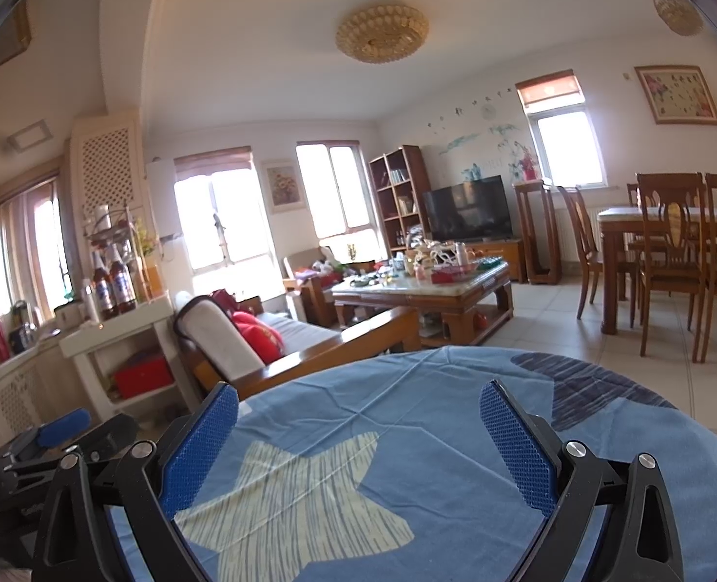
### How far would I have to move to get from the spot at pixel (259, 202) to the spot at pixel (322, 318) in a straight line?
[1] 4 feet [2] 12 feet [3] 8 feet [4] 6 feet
[4]

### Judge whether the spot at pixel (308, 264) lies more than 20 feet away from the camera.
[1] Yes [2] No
[2]

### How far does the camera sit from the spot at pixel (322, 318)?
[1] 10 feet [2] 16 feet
[1]

